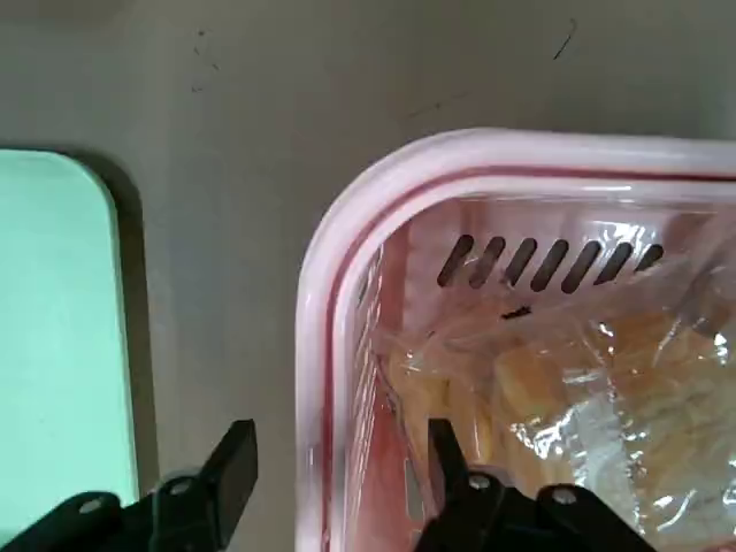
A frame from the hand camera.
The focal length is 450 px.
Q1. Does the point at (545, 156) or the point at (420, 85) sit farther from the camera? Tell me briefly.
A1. Looks like the point at (420, 85).

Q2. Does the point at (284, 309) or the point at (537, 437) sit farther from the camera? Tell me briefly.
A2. Looks like the point at (284, 309).

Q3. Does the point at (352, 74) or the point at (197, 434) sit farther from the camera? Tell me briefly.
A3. Looks like the point at (197, 434).

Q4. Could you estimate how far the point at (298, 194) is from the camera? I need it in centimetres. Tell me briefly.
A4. Somewhere near 25.5 cm.

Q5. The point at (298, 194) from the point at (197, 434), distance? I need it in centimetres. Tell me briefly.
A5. Close to 17.1 cm.

